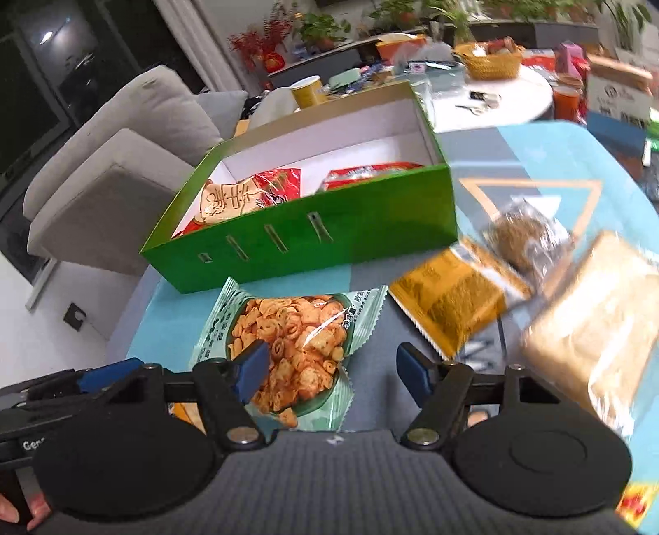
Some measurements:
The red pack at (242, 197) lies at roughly 28.0 centimetres from the camera.
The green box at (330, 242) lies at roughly 22.0 centimetres from the camera.
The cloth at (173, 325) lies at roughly 27.3 centimetres from the camera.
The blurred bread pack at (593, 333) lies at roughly 10.2 centimetres from the camera.
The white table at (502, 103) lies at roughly 50.6 centimetres from the camera.
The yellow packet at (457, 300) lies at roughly 16.6 centimetres from the camera.
